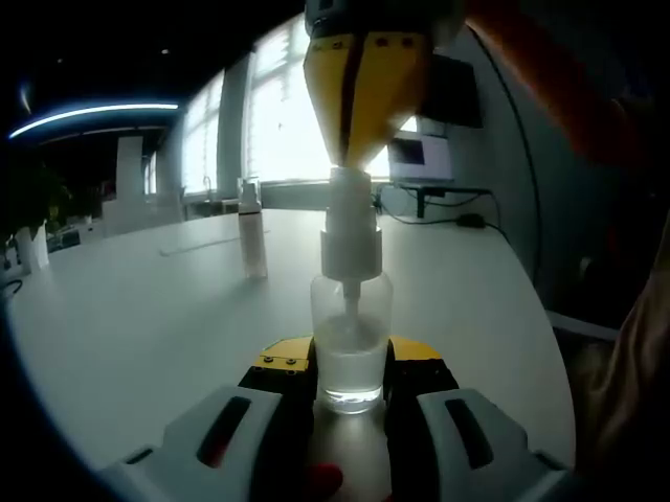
breadth of the bottle @ (352, 295): 3.1 centimeters
